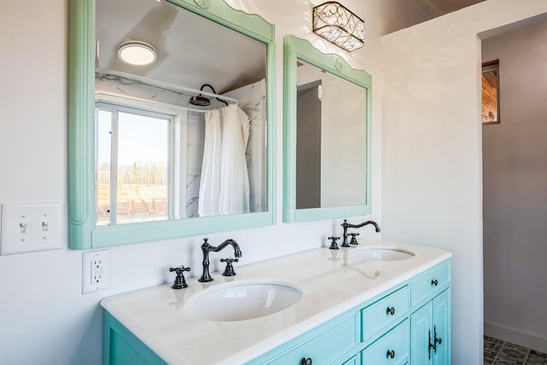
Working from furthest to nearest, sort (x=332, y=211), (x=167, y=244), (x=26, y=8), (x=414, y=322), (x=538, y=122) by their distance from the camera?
(x=538, y=122) → (x=332, y=211) → (x=414, y=322) → (x=167, y=244) → (x=26, y=8)

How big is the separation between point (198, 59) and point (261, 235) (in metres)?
0.80

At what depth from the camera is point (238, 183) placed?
56.2 inches

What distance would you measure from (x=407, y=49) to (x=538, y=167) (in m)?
1.34

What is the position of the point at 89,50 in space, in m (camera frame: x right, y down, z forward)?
(-0.54, -0.39, 0.95)

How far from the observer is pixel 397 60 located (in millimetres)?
2191

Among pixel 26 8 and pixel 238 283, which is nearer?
pixel 26 8

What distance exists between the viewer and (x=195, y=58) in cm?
128

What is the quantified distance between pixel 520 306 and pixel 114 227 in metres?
2.95

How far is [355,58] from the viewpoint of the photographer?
2061 mm

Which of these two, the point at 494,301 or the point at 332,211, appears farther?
the point at 494,301

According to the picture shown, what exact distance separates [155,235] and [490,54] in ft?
9.46

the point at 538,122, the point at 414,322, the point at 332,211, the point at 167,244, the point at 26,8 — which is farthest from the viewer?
the point at 538,122

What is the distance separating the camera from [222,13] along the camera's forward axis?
1298 mm

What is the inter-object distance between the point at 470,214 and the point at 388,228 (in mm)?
517

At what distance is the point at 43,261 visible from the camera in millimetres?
906

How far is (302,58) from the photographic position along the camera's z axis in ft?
5.43

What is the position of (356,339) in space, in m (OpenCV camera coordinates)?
(0.28, 0.52, 1.07)

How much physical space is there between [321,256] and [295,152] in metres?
0.53

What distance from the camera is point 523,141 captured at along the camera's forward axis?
8.02 ft

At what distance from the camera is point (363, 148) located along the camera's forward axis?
6.88 ft

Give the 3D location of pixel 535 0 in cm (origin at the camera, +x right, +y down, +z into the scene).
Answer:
(135, -94, 166)

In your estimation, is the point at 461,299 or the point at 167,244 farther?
the point at 461,299
